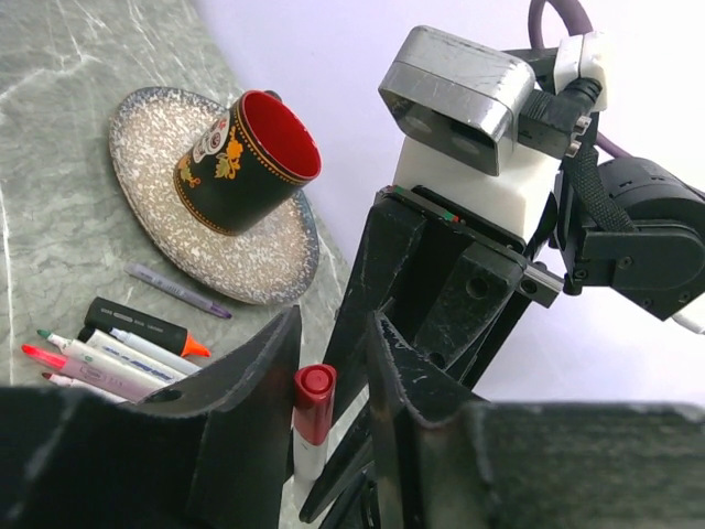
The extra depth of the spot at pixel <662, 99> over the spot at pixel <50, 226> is 17 cm.
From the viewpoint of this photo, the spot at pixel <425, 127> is 14 cm away.
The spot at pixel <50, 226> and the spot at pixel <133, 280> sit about 7 cm from each other.
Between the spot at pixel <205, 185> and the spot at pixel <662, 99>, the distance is 52 cm.
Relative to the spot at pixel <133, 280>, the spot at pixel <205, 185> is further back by 5 cm.
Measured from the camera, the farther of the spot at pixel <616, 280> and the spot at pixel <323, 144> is the spot at pixel <323, 144>.
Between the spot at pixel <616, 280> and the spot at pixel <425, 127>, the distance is 14 cm.
